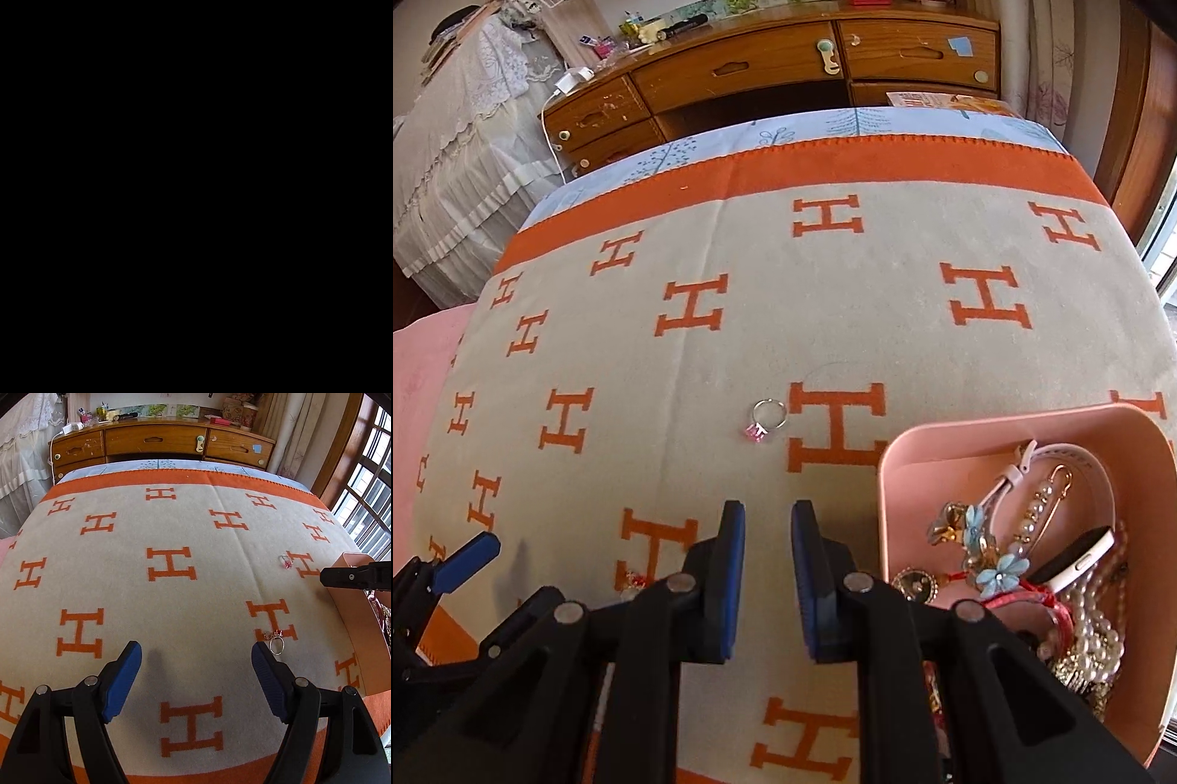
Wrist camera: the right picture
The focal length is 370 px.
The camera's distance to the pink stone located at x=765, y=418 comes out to 18 centimeters.
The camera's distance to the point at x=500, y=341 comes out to 28 centimeters.
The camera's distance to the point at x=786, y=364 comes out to 19 centimeters.
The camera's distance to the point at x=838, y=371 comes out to 18 centimeters.
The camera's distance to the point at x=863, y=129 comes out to 28 centimeters.
